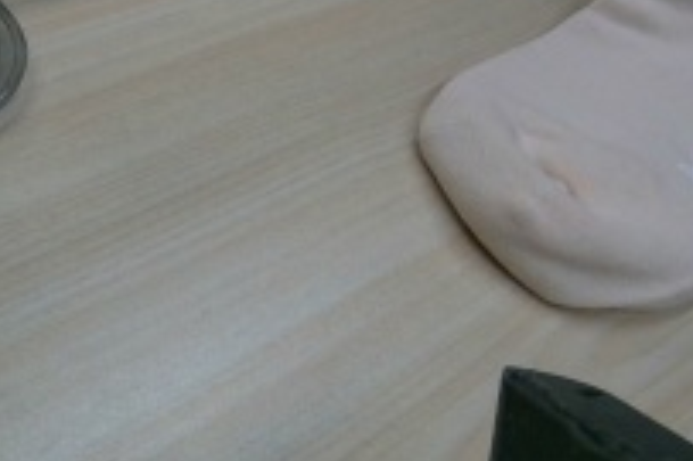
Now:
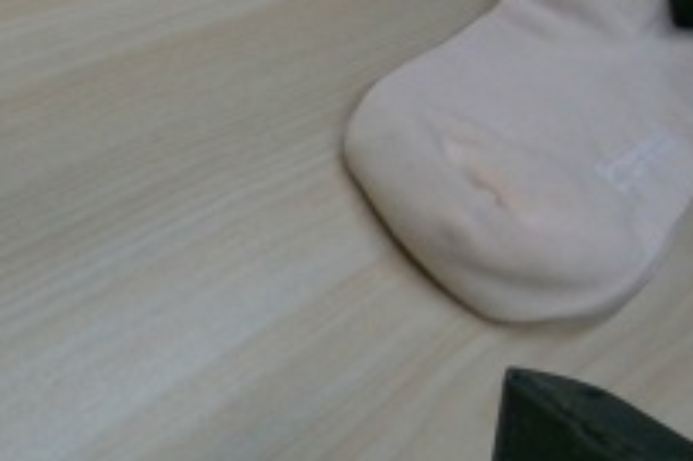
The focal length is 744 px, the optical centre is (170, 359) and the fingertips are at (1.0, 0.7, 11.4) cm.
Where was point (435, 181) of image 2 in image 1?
[505, 169]
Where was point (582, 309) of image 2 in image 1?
[649, 299]
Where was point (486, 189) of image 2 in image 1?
[558, 180]
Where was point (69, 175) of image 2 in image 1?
[208, 137]
